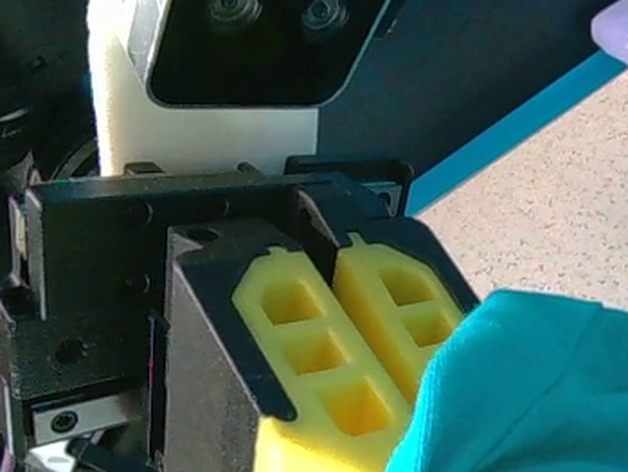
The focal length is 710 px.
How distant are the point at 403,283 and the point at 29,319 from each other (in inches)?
2.84

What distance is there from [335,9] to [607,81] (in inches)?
22.92

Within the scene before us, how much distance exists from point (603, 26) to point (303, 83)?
58.6 centimetres

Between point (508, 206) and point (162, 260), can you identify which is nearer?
point (162, 260)

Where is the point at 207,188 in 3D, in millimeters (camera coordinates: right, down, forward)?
(-21, -9, 143)

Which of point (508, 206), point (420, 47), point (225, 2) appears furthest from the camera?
point (420, 47)

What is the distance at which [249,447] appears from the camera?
4.26 inches

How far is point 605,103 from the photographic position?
607 mm

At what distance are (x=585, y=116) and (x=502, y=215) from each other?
0.403ft

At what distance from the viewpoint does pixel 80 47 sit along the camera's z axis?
0.641 feet

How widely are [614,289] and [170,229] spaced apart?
389 mm

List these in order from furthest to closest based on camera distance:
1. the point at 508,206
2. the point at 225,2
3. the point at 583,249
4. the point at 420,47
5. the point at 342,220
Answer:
the point at 420,47, the point at 508,206, the point at 583,249, the point at 342,220, the point at 225,2

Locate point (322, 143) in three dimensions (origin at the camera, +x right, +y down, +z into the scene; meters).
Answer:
(0.010, -0.092, 0.719)

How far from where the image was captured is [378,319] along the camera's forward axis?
12.8 cm

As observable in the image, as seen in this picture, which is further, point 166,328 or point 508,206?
point 508,206

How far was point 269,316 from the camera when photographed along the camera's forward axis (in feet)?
0.41

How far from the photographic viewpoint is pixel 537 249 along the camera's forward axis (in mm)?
529

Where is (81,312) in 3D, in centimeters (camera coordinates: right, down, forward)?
(-4.5, 1.5, 14.2)

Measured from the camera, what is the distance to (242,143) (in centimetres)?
15.9

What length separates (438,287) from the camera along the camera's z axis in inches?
5.49

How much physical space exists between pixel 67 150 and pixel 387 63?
0.52 meters

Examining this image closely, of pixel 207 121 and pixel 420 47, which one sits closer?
pixel 207 121

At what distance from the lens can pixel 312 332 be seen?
11.9cm
